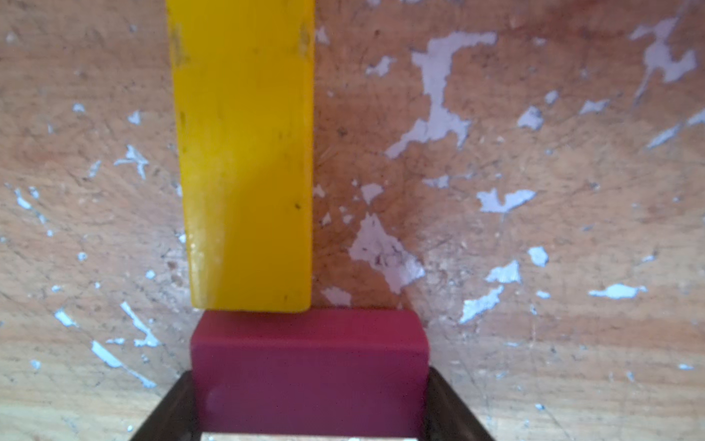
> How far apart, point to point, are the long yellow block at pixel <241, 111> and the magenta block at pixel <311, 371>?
0.061 m
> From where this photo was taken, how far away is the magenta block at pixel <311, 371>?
0.086 m
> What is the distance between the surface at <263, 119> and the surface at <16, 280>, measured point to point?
0.091 m
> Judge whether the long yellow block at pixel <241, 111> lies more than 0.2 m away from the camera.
No
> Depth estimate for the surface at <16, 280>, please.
0.090 m
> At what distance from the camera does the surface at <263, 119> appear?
0.069 m
